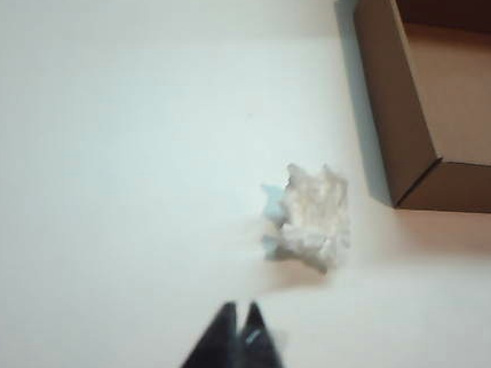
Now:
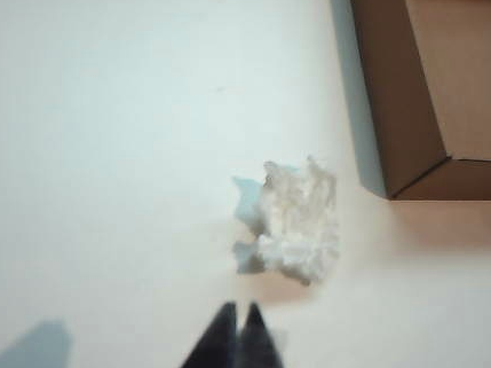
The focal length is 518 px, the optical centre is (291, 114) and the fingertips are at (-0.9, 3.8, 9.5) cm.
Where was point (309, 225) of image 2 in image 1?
[325, 221]
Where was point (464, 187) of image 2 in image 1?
[458, 195]
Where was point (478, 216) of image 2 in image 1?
[474, 225]
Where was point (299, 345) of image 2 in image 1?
[311, 328]
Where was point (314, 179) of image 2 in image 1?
[328, 184]
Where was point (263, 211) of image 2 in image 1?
[287, 206]
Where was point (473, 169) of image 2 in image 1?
[460, 170]
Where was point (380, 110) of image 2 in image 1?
[385, 133]
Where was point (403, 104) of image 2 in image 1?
[402, 123]
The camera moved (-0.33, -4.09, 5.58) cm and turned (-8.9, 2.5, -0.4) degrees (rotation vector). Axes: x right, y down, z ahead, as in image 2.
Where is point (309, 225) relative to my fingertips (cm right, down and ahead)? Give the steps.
In image 1: (325, 221)
Lens distortion: small
With the camera's turn undone = (325, 221) rotated by (8.9, -2.5, 0.4) degrees = (301, 139)
Shift in y = 139 - 225 = -86 px
Pixels from centre = 139 - 114 = 25 px
Depth = (focal length * move down - pixels from centre * move ahead) / shift = (518 * (-4.09) - 25 * 5.58) / (-86) = (-2118.62 - 139.5) / (-86) = -2258.12 / (-86) = 26.3 cm
Right of the camera = (x - centre x) * depth / focal length = (309 - 291) * 26.3 / 518 = 0.9 cm
Down from the camera = (y - centre y) * depth / focal length = (225 - 114) * 26.3 / 518 = 5.6 cm
Offset = (right, down, depth) - fingertips = (0.9, 5.6, 26.3) - (-0.9, 3.8, 9.5) = (1.8, 1.8, 16.8) cm
Between the fingers? no
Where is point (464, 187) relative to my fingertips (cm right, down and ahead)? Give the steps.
In image 1: (458, 195)
Lens distortion: small
With the camera's turn undone = (458, 195) rotated by (8.9, -2.5, 0.4) degrees = (431, 114)
Shift in y = 114 - 187 = -73 px
Pixels from centre = 114 - 114 = 0 px
Depth = (focal length * move down - pixels from centre * move ahead) / shift = (518 * (-4.09) - 0 * 5.58) / (-73) = (-2118.62 - 0) / (-73) = -2118.62 / (-73) = 29.0 cm
Right of the camera = (x - centre x) * depth / focal length = (464 - 291) * 29.0 / 518 = 9.7 cm
Down from the camera = (y - centre y) * depth / focal length = (187 - 114) * 29.0 / 518 = 4.1 cm
Offset = (right, down, depth) - fingertips = (9.7, 4.1, 29.0) - (-0.9, 3.8, 9.5) = (10.6, 0.3, 19.5) cm
Between the fingers? no
